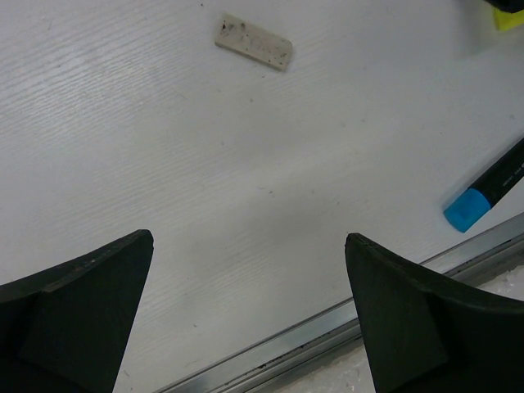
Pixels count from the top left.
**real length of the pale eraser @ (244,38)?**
54 millimeters.

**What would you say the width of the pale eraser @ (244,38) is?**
22 millimeters.

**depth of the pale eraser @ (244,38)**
227 millimeters.

